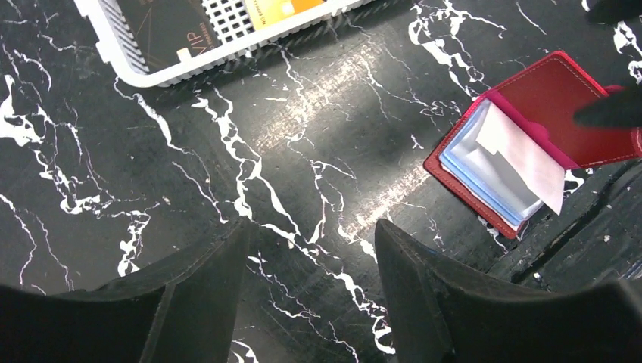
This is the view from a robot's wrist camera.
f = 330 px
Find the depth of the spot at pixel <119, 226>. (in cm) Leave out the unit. 26.8
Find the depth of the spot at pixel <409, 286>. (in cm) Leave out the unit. 9.6
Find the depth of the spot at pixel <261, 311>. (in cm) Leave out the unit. 27.8
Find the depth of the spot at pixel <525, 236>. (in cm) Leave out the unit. 30.0
